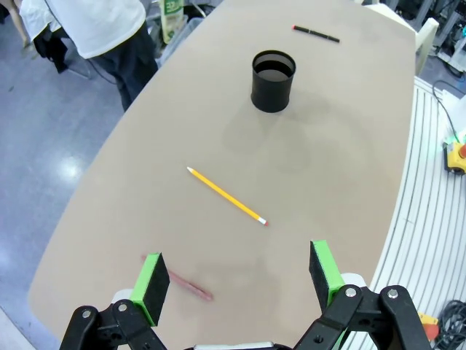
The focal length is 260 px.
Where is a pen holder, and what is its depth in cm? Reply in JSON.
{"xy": [274, 67], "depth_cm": 50.0}
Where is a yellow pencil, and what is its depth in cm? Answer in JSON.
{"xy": [193, 171], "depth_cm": 49.3}
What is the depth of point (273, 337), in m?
0.39
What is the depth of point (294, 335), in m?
0.39
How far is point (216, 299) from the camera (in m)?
0.42
